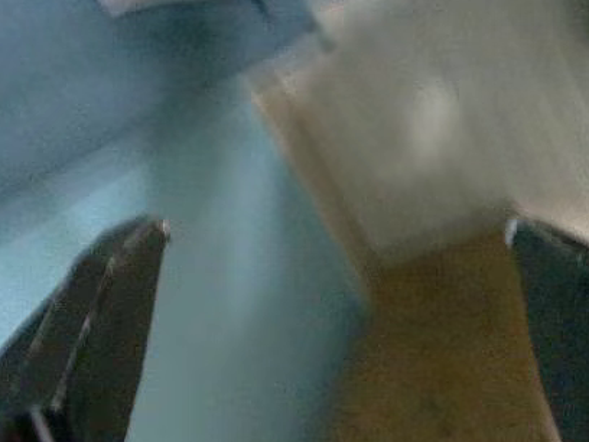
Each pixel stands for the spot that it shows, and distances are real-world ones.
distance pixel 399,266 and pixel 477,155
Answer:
204 mm
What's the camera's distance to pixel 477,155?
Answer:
685 mm
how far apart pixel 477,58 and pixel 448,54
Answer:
32 mm
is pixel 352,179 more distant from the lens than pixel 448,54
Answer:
Yes
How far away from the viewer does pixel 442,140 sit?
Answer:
695 mm
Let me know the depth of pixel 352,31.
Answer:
665 mm
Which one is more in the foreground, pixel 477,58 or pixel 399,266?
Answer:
Pixel 477,58
